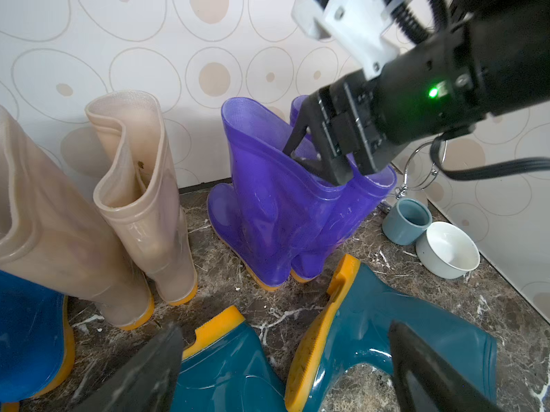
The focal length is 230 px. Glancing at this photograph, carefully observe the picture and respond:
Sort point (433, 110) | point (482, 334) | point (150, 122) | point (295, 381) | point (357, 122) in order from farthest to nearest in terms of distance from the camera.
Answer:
1. point (482, 334)
2. point (295, 381)
3. point (150, 122)
4. point (357, 122)
5. point (433, 110)

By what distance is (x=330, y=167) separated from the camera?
0.582 feet

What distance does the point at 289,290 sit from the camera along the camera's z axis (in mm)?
422

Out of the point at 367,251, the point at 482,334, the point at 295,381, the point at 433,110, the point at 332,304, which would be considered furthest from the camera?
the point at 367,251

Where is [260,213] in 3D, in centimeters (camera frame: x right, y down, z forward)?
(-1.7, 0.8, 28.9)

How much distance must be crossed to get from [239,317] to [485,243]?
641mm

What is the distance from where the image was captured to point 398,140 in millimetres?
157

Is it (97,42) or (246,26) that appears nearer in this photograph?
(97,42)

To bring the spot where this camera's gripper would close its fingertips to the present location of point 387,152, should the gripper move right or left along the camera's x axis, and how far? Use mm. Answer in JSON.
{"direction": "right", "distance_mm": 80}

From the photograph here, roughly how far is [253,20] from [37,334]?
511 millimetres

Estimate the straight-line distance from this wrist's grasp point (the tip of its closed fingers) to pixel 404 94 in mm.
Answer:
146

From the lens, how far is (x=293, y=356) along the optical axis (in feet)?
1.18

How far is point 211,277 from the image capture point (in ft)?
1.39

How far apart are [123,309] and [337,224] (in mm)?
293

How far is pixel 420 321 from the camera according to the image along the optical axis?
1.210 feet

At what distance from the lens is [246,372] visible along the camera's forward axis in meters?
0.31

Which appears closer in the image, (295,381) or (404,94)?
(404,94)

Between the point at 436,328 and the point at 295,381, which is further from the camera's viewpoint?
the point at 436,328

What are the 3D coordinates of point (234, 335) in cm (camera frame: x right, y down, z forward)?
(-5.5, 16.9, 32.3)

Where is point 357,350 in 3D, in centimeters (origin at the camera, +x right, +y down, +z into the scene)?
(12.1, 19.6, 33.0)

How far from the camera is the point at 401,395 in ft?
0.28

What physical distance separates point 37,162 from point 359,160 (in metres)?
0.28

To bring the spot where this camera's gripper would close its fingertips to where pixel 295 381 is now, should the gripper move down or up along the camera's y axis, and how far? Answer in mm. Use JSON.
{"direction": "down", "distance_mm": 154}

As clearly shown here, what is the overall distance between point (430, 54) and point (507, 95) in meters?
0.04

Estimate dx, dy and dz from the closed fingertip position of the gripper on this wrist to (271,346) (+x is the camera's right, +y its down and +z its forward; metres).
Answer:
(-0.010, 0.158, 0.270)

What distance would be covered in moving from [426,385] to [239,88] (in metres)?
0.49

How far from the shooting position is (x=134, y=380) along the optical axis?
0.07 m
